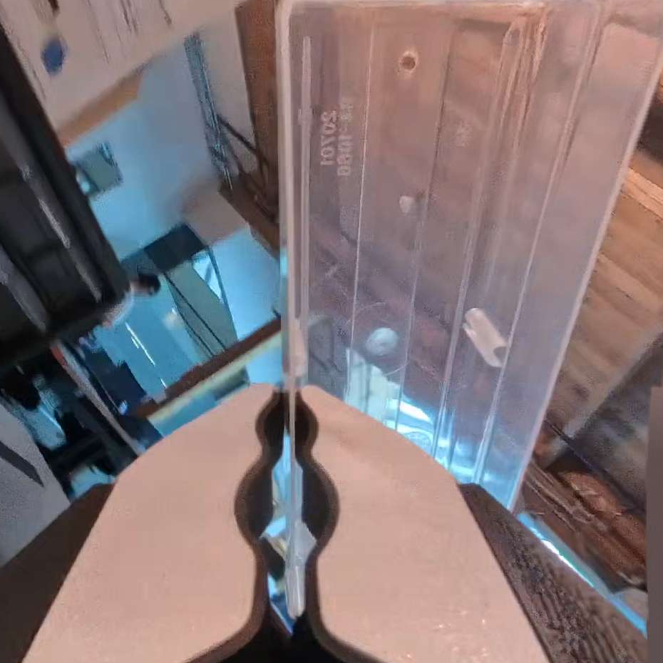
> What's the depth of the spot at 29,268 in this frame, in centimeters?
39.1 centimeters
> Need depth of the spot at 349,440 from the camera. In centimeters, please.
10.4 centimeters
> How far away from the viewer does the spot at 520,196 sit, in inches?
4.6 inches
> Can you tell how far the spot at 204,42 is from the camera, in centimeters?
524.2 centimeters
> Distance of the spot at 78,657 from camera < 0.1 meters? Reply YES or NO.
YES
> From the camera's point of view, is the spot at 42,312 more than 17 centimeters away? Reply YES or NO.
YES
